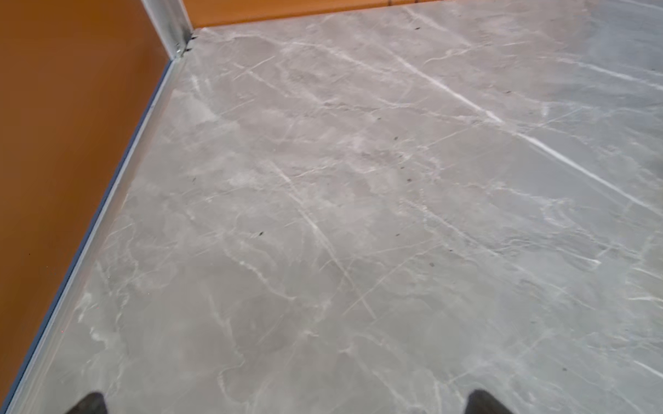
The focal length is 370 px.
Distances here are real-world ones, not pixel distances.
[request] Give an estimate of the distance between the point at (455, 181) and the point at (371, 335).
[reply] 153mm
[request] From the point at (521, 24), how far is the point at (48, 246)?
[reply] 585mm
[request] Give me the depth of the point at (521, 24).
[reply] 460mm
